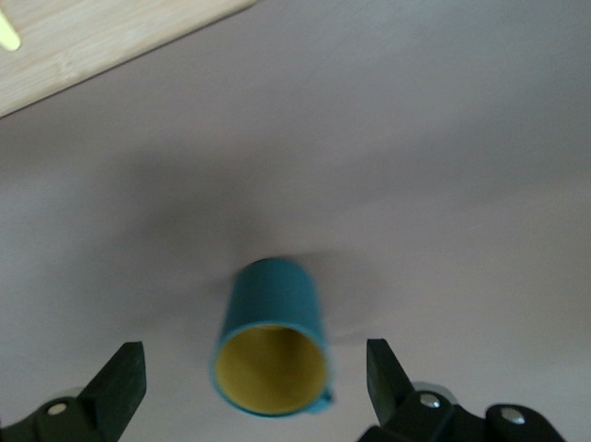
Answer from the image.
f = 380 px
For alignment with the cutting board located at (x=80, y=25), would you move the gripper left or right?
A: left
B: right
A
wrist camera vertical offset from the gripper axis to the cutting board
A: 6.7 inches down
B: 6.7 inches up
B
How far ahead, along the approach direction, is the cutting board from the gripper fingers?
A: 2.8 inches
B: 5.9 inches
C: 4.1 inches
C
